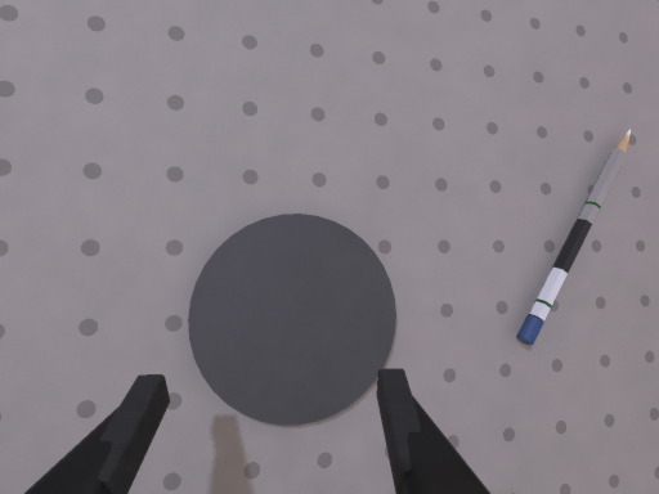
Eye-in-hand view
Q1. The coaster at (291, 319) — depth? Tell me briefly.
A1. Somewhere near 0.158 m.

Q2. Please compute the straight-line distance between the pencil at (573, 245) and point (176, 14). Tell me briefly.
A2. 0.217 m or so.

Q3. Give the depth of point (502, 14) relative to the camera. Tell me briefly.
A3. Roughly 0.201 m.

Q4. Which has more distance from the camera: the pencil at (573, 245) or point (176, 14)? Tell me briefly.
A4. The farther one is the pencil at (573, 245).

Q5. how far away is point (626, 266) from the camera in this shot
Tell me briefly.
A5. Around 0.207 m.

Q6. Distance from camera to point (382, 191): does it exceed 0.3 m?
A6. no

